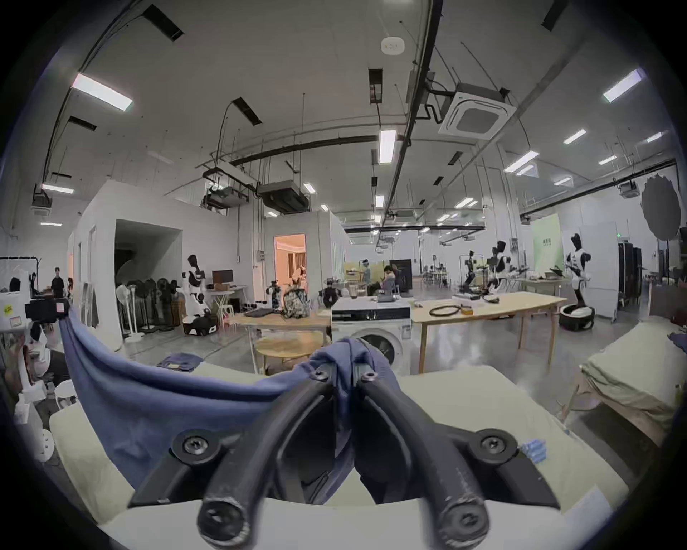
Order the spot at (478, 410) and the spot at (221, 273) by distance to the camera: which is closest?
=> That would be the spot at (478, 410).
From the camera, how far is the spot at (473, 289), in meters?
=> Estimated at 5.55 m.
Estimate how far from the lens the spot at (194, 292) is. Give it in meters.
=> The depth is 3.24 m.
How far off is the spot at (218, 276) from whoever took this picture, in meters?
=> That's 4.85 m.
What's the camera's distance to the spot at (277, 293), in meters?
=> Maybe 3.80 m.
